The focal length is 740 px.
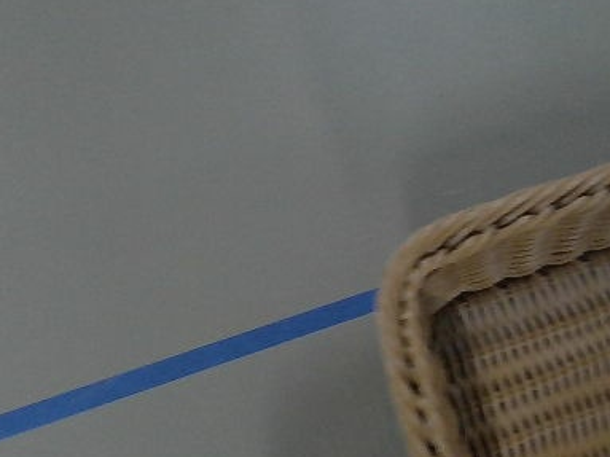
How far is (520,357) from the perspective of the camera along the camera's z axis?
343 millimetres

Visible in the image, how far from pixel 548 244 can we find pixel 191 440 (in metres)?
0.179

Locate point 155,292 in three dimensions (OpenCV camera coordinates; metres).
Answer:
(-0.066, 0.028, 0.323)

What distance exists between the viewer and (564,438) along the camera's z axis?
341mm

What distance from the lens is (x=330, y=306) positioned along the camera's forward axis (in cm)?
34.0

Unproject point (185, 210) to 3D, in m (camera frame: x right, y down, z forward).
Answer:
(-0.053, -0.008, 0.331)

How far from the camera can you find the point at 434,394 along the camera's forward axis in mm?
306

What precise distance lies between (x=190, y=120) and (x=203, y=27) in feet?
0.142

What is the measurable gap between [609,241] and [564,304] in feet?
0.123

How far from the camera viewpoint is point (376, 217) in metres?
0.351

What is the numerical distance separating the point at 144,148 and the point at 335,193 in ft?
0.292

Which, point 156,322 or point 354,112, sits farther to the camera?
point 354,112

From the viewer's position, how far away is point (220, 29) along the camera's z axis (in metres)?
0.345

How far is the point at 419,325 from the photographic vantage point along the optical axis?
303mm

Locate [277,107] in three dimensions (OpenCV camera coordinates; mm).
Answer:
(-13, -56, 346)

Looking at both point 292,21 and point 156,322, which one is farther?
point 292,21

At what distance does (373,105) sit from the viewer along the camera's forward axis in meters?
0.358

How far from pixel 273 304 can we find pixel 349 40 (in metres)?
0.131

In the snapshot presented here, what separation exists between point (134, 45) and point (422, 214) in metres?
0.153

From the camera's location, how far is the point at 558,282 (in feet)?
1.156
